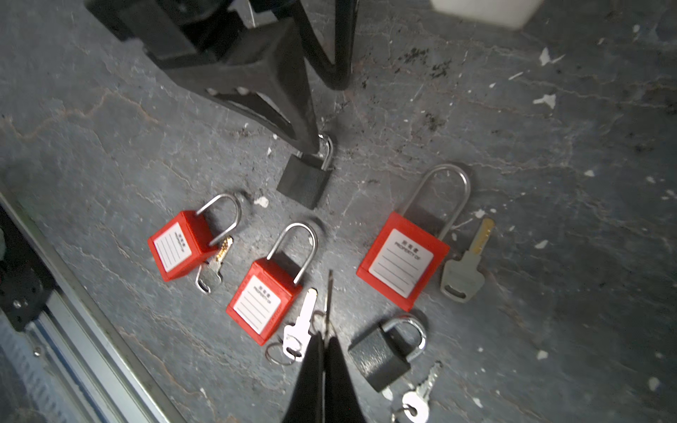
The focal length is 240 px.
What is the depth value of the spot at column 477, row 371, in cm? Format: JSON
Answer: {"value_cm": 15.1}
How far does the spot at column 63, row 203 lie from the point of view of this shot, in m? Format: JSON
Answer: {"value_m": 0.258}
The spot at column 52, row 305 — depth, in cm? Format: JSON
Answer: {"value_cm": 26.2}
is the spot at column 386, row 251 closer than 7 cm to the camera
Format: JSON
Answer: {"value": false}
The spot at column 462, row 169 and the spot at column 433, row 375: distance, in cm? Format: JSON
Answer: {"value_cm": 12.9}
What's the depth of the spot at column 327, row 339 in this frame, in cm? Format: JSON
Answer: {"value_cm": 17.7}
